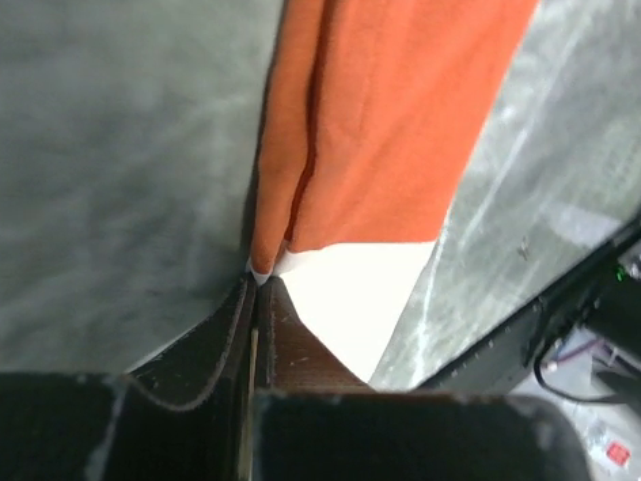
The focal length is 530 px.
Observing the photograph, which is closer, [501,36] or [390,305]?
[501,36]

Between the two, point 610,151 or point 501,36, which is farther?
point 610,151

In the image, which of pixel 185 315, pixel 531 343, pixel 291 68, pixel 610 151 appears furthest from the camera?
pixel 531 343

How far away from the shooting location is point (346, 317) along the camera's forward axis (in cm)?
20.1

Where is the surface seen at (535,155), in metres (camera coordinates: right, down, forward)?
(0.099, -0.039, 0.251)

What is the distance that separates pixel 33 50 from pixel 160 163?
3.5 centimetres

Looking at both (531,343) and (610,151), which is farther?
(531,343)

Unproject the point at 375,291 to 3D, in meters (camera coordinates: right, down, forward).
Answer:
(0.021, 0.019, 0.206)

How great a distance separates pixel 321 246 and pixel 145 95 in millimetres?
72

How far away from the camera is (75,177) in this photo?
3.84 inches

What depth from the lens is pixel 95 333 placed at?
122 mm

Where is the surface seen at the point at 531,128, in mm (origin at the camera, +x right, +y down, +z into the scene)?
(90, -48, 232)

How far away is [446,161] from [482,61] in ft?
0.106

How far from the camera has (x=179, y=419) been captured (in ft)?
0.139

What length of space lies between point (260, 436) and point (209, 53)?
8.9 centimetres

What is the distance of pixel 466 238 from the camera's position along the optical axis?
247 millimetres

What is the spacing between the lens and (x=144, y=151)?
4.14 inches

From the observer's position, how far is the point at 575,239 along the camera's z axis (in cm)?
38.6

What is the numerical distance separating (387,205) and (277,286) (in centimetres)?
5.3

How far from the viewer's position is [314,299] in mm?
176

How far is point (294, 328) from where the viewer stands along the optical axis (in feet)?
0.338

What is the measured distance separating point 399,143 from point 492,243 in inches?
5.33

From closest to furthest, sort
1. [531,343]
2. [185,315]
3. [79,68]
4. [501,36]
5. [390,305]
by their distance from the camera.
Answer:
[79,68]
[185,315]
[501,36]
[390,305]
[531,343]
